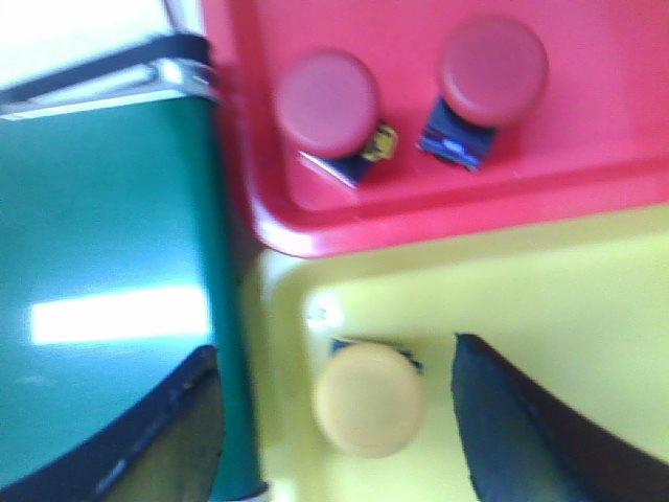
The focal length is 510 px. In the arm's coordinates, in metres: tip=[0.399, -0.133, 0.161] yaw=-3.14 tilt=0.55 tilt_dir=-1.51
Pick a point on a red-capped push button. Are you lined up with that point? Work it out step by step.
Red-capped push button: pixel (493, 65)
Going straight down, the gripper lands at: (349, 364)
Gap right in the image ≈ 0.053 m
Gap up in the image ≈ 0.102 m
Image right, in the arm's axes = (cos(yaw), sin(yaw)) = (cos(-3.14), sin(-3.14)) = (-1.000, -0.002)
Image up, in the arm's axes = (-sin(yaw), cos(yaw)) = (0.002, -1.000)
Move = gap right × image right + gap up × image up = 0.053 × (-1.000, -0.002) + 0.102 × (0.002, -1.000) = (-0.053, -0.102) m
Goal = tip + move = (0.399, -0.133) + (-0.053, -0.102) = (0.346, -0.235) m
Distance to move = √((-0.053)² + (-0.102)²) = 0.115 m
Lined up (within 0.02 m)? 0.115 ≥ 0.02, so no
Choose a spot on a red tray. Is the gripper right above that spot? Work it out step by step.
Red tray: pixel (589, 154)
Going straight down, the gripper lands at: (349, 364)
Gap right in the image ≈ 0.118 m
Gap up in the image ≈ 0.096 m
Image right, in the arm's axes = (cos(yaw), sin(yaw)) = (cos(-3.14), sin(-3.14)) = (-1.000, -0.002)
Image up, in the arm's axes = (-sin(yaw), cos(yaw)) = (0.002, -1.000)
Move = gap right × image right + gap up × image up = 0.118 × (-1.000, -0.002) + 0.096 × (0.002, -1.000) = (-0.118, -0.096) m
Goal = tip + move = (0.399, -0.133) + (-0.118, -0.096) = (0.281, -0.229) m
Distance to move = √((-0.118)² + (-0.096)²) = 0.152 m
Lined up (within 0.02 m)? 0.152 ≥ 0.02, so no
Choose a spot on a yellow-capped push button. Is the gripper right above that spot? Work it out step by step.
Yellow-capped push button: pixel (368, 389)
Going straight down, the gripper lands at: (349, 364)
Gap right in the image ≈ 0.007 m
Gap up in the image ≈ -0.008 m
Image right, in the arm's axes = (cos(yaw), sin(yaw)) = (cos(-3.14), sin(-3.14)) = (-1.000, -0.002)
Image up, in the arm's axes = (-sin(yaw), cos(yaw)) = (0.002, -1.000)
Move = gap right × image right + gap up × image up = 0.007 × (-1.000, -0.002) + (-0.008) × (0.002, -1.000) = (-0.007, 0.008) m
Goal = tip + move = (0.399, -0.133) + (-0.007, 0.008) = (0.392, -0.125) m
Distance to move = √((-0.007)² + 0.008²) = 0.011 m
Lined up (within 0.02 m)? 0.011 < 0.02, so yes
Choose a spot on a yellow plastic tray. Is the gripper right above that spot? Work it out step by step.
Yellow plastic tray: pixel (568, 297)
Going straight down, the gripper lands at: (349, 364)
Gap right in the image ≈ 0.105 m
Gap up in the image ≈ 0.027 m
Image right, in the arm's axes = (cos(yaw), sin(yaw)) = (cos(-3.14), sin(-3.14)) = (-1.000, -0.002)
Image up, in the arm's axes = (-sin(yaw), cos(yaw)) = (0.002, -1.000)
Move = gap right × image right + gap up × image up = 0.105 × (-1.000, -0.002) + 0.027 × (0.002, -1.000) = (-0.105, -0.027) m
Goal = tip + move = (0.399, -0.133) + (-0.105, -0.027) = (0.294, -0.160) m
Distance to move = √((-0.105)² + (-0.027)²) = 0.108 m
Lined up (within 0.02 m)? 0.108 ≥ 0.02, so no
